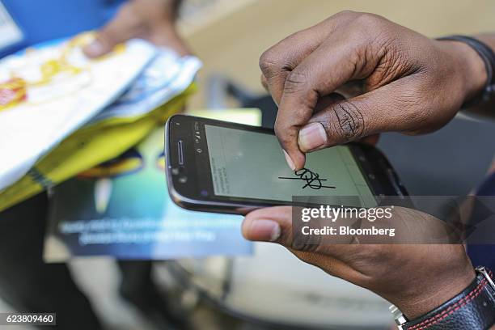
how long the smartphone at pixel [264, 168] in real life
Measure in cm. Digits only. 12.9
Along the viewing direction, how far away is the phone screen at pixel [272, 171]? Measure in cm. Digits only. 36.1
